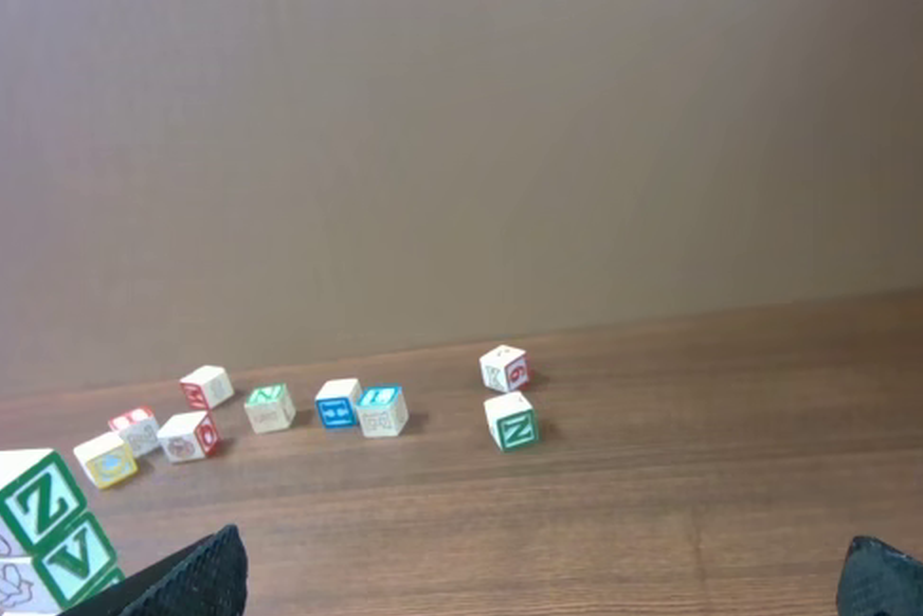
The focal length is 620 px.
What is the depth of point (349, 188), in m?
0.581
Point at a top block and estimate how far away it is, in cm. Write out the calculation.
Pixel: (12, 495)
Endpoints: (11, 452), (17, 556)
Apparent span = √((17 - 11)² + (556 - 452)²) = 104 px
True span ≈ 3.9 cm
Distance = focal length × true span / apparent span = 620 × 3.9 / 104 = 23.2 cm
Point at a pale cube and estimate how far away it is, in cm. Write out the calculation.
Pixel: (190, 436)
Endpoints: (181, 414), (196, 458)
Apparent span = √((196 - 181)² + (458 - 414)²) = 46 px
True span ≈ 3.9 cm
Distance = focal length × true span / apparent span = 620 × 3.9 / 46 = 52.6 cm
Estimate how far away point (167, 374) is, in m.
0.669
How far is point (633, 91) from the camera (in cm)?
54.2
